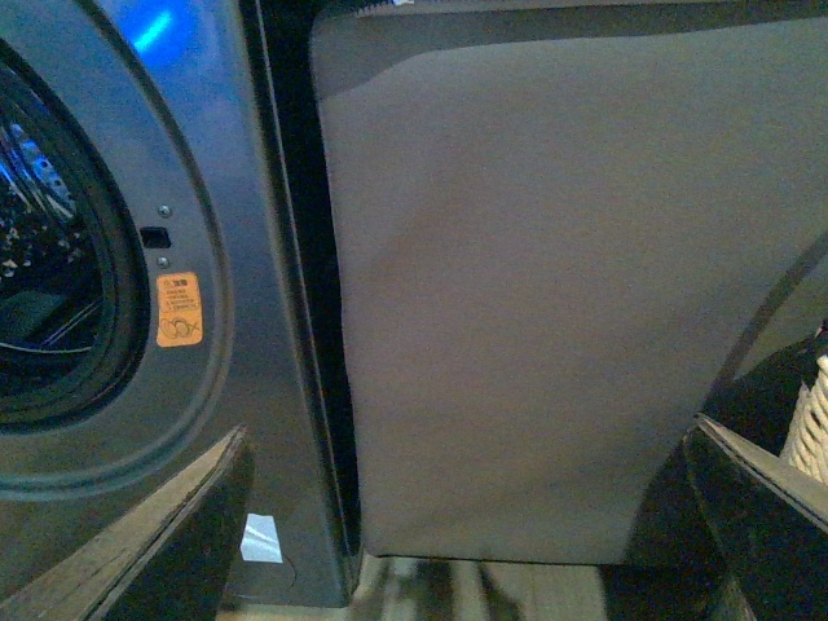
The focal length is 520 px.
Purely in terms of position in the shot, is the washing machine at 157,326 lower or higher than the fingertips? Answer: Higher.
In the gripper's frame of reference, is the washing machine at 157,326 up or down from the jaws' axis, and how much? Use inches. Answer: Down: 5.2 in.
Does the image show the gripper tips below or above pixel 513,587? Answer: Above.
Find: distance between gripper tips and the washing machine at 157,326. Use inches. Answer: 13.9 in.
